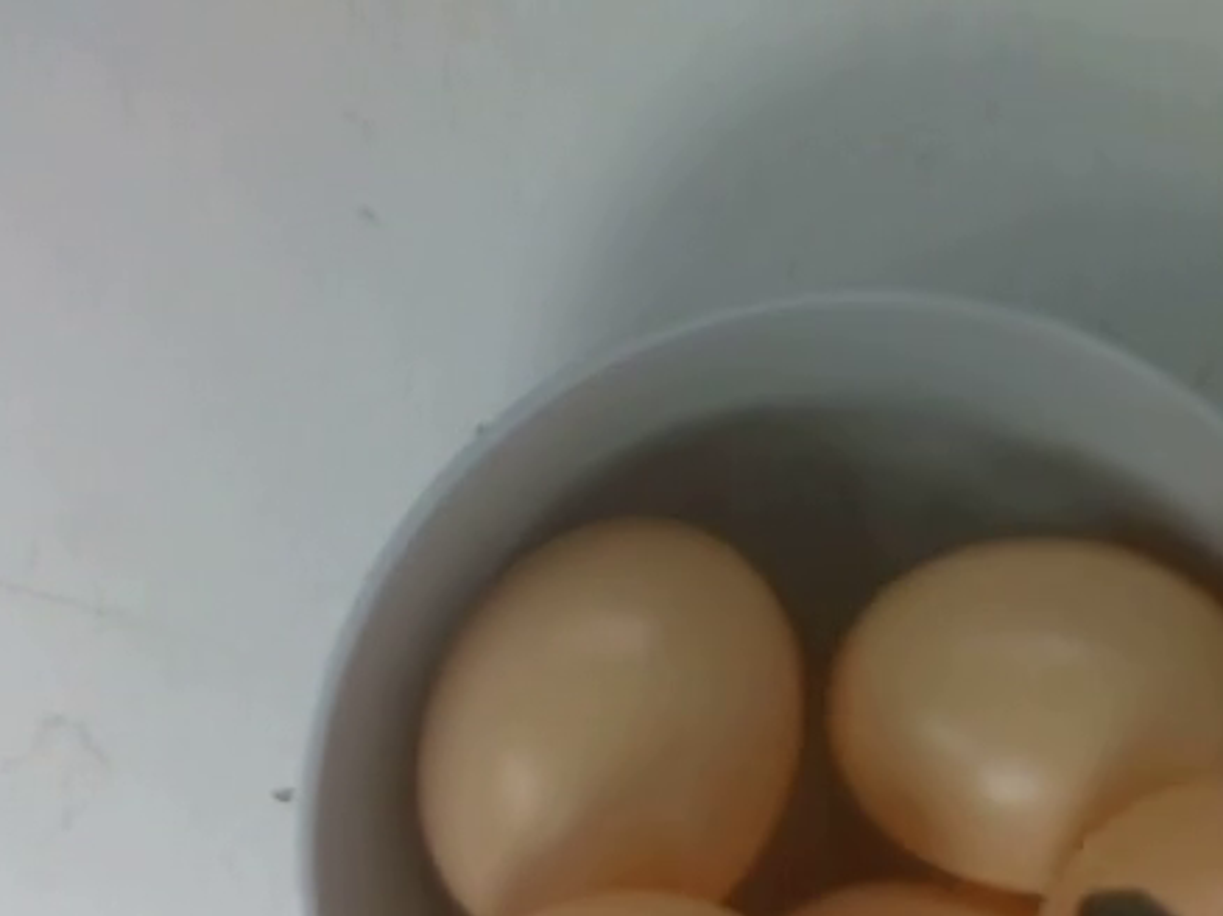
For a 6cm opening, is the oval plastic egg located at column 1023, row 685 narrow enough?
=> yes
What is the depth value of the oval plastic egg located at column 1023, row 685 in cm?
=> 19.0
